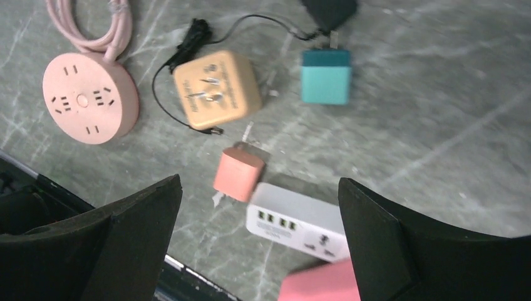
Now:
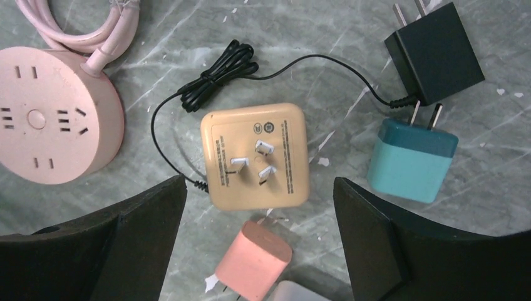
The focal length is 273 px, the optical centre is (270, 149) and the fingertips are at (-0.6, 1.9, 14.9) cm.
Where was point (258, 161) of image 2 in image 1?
[211, 90]
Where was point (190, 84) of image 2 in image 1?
[172, 57]
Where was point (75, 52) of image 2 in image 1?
[97, 52]
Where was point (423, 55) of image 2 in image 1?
out of view
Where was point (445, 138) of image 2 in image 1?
[340, 52]
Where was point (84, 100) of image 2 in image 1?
[107, 81]
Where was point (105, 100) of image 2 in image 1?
[121, 79]
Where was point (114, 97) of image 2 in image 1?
[127, 77]
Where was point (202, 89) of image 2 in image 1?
[179, 57]
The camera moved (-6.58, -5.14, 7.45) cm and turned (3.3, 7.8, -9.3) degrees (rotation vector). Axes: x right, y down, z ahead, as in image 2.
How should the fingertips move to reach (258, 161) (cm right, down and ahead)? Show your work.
Match in image 1: (211, 90)
Lens distortion: small
With the camera's turn undone = (211, 90) rotated by (-3.3, -7.8, 9.3) degrees = (181, 92)
Parallax in x = 181 - 258 = -77 px
Pixels from centre = 181 - 270 = -89 px
Depth = (focal length * move right - pixels from centre * move ahead) / parallax = (273 * (-6.58) - (-89) * 7.45) / (-77) = (-1796.34 - (-663.05)) / (-77) = -1133.29 / (-77) = 14.7 cm
Right of the camera = (x - centre x) * depth / focal length = (258 - 270) * 14.7 / 273 = -0.6 cm
Down from the camera = (y - centre y) * depth / focal length = (161 - 149) * 14.7 / 273 = 0.6 cm
From the fingertips = (right, down, depth) - fingertips = (-0.6, 0.6, 14.7) - (-0.6, 1.9, 14.9) = (0.0, -1.3, -0.2) cm
If I closed now, would that point be between the fingertips? maybe
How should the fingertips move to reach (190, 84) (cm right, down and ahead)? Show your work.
Match in image 1: (172, 57)
Lens distortion: small
With the camera's turn undone = (172, 57) rotated by (-3.3, -7.8, 9.3) degrees = (146, 51)
Parallax in x = 146 - 190 = -44 px
Pixels from centre = 146 - 270 = -124 px
Depth = (focal length * move right - pixels from centre * move ahead) / parallax = (273 * (-6.58) - (-124) * 7.45) / (-44) = (-1796.34 - (-923.8)) / (-44) = -872.54 / (-44) = 19.8 cm
Right of the camera = (x - centre x) * depth / focal length = (190 - 270) * 19.8 / 273 = -5.8 cm
Down from the camera = (y - centre y) * depth / focal length = (84 - 149) * 19.8 / 273 = -4.7 cm
From the fingertips = (right, down, depth) - fingertips = (-5.8, -4.7, 19.8) - (-0.6, 1.9, 14.9) = (-5.2, -6.6, 4.9) cm
If I closed now, would that point be between the fingertips? no
